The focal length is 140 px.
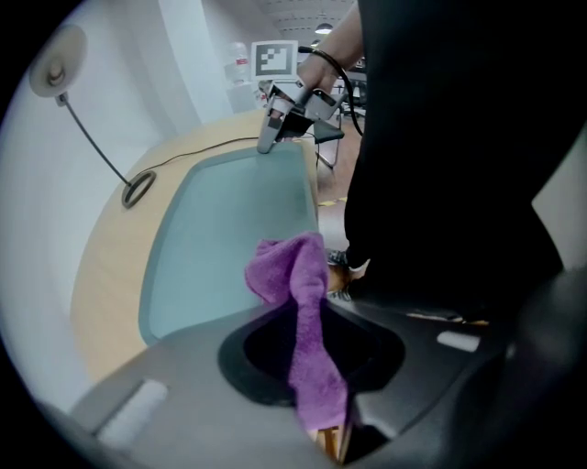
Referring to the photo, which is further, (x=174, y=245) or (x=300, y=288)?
(x=174, y=245)

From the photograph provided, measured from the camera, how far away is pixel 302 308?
10.1cm

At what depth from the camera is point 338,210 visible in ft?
3.43

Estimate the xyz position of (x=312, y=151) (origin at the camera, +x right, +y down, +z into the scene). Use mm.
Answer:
(28, -157, 240)

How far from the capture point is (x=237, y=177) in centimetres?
21.5

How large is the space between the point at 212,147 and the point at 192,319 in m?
0.39

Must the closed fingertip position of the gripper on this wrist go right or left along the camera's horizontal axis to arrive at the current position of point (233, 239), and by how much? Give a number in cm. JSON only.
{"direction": "left", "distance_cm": 8.4}

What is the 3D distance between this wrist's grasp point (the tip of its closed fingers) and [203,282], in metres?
0.12

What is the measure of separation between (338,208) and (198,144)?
963mm

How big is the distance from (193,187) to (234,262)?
19.2cm

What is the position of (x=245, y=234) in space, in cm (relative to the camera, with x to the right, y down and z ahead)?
(-6.2, 0.2, 15.7)

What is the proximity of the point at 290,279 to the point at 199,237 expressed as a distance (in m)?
0.14

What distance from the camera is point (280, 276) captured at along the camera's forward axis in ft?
0.38

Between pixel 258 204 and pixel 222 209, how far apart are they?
55 mm

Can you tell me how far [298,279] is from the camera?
0.362 ft

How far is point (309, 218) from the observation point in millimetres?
160

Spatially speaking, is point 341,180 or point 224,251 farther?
point 341,180

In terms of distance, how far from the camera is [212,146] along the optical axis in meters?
0.31

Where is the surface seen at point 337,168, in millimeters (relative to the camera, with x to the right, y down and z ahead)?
(401, -671, 1307)

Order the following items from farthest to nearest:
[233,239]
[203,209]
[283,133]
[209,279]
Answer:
[283,133] > [203,209] > [233,239] > [209,279]

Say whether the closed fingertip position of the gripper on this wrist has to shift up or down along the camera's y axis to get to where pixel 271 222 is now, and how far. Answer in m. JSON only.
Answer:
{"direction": "up", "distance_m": 0.067}

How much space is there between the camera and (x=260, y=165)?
226 mm

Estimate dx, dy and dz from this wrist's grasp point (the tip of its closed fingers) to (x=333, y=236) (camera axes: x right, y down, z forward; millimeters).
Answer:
(239, -31, 830)

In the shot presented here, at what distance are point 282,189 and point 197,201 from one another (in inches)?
5.71

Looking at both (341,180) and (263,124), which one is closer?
(263,124)

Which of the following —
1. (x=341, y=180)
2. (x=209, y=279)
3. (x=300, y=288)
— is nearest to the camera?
(x=300, y=288)

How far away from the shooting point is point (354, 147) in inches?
59.18
